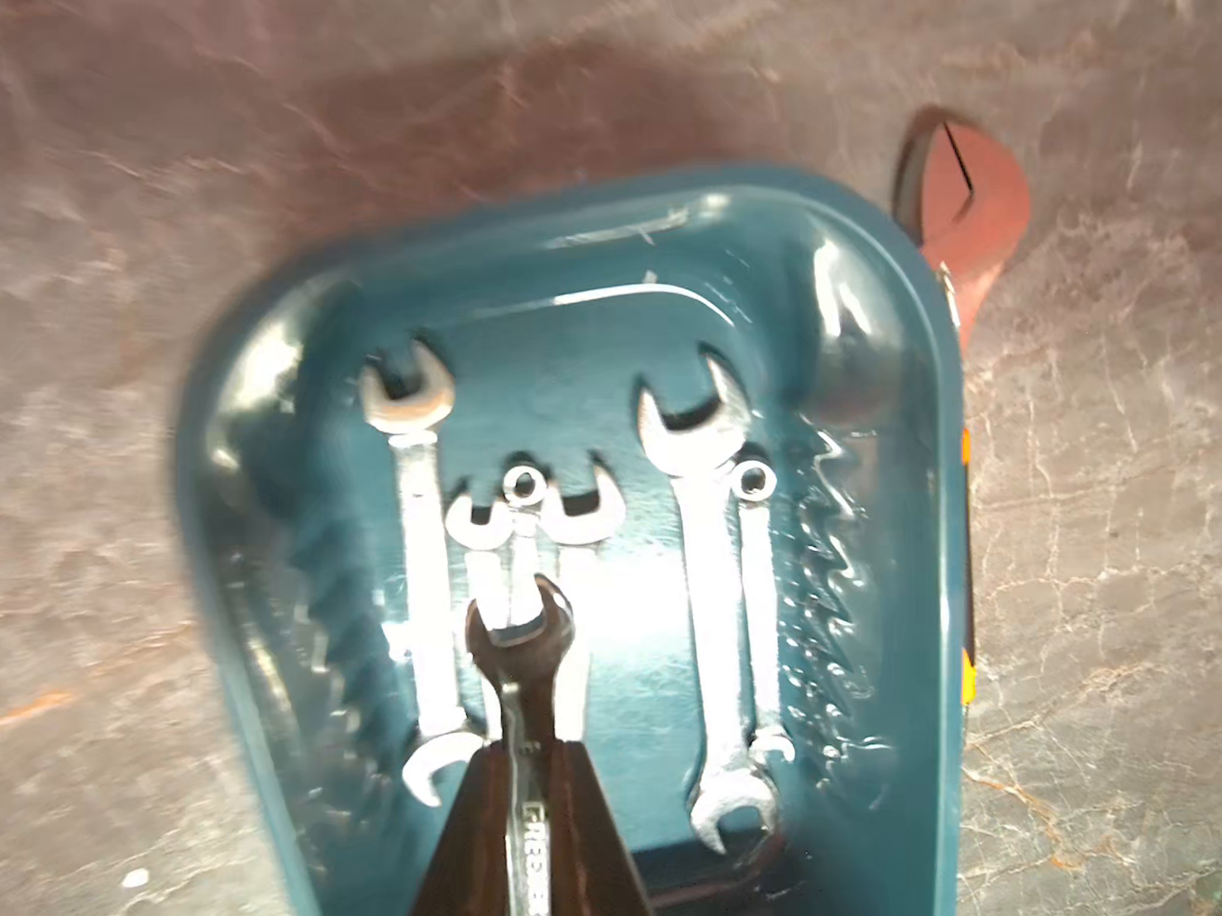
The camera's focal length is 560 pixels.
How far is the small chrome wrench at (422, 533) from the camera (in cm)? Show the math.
True span ≈ 12.3 cm
Edges: (406, 394), (449, 764)
Span in the image = √((449 − 406)² + (764 − 394)²) = 372 px
Depth = focal length × true span / span in the image = 560 × 12.3 / 372 = 18.5 cm
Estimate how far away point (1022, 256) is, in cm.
17.7
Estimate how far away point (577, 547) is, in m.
0.189
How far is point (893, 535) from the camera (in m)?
0.141
